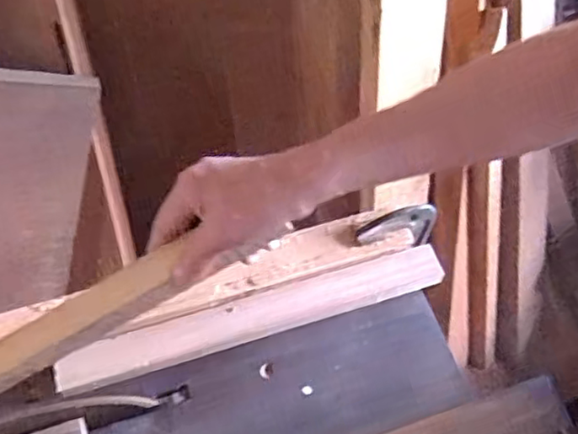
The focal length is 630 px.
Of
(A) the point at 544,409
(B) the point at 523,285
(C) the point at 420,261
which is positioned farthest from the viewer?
(B) the point at 523,285

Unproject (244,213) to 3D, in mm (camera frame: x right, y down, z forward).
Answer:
(-32, -2, 453)

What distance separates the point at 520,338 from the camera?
1338mm

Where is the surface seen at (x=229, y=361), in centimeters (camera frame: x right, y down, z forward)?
(-6.1, 14.9, 64.9)

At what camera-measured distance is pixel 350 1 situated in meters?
0.794

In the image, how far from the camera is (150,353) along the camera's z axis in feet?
2.083

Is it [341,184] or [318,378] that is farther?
[318,378]

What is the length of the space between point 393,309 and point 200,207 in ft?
0.981

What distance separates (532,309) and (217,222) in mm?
1035

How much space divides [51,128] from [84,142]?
0.163 ft

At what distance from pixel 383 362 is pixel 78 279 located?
54.9 cm

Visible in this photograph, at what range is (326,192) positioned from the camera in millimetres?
457

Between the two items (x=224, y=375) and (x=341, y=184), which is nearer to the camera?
(x=341, y=184)

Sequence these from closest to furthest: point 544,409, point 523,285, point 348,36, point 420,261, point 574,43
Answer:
point 574,43
point 544,409
point 420,261
point 348,36
point 523,285

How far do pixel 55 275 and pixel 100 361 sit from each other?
39.1cm

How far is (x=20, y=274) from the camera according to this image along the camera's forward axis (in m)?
0.944

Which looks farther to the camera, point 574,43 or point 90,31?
point 90,31

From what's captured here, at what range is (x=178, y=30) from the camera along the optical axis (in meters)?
0.883

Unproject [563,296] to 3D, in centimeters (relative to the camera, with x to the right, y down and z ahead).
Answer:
(59.5, 17.2, 135.5)

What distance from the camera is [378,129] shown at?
448 millimetres

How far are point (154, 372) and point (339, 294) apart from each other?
0.205 m

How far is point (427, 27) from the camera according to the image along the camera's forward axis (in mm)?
782

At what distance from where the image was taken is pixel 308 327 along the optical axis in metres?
0.672
